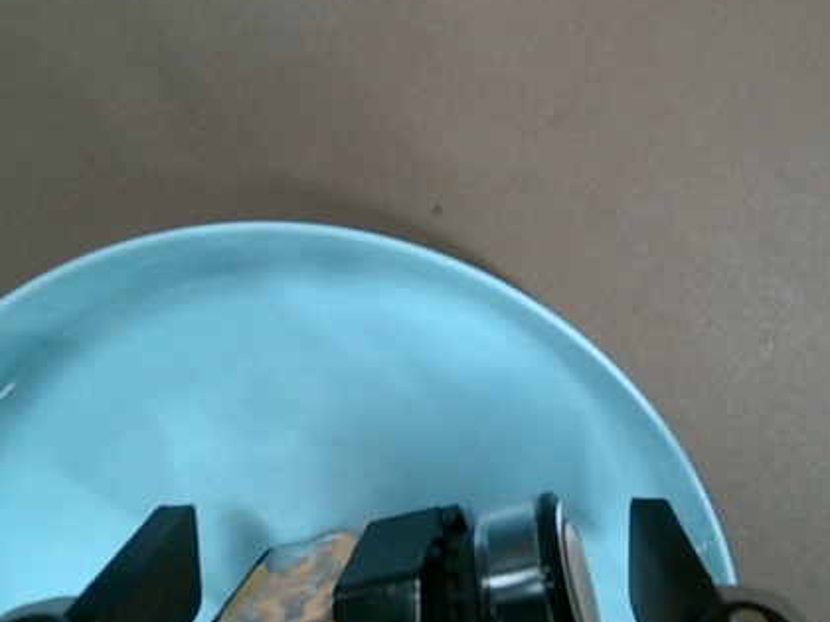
How far away from the viewer does the orange switch at (402,607) sit?
Options: 13 cm | 22 cm
13 cm
gripper has to go right for the blue plate at (263,366)?
Options: Yes | No
No
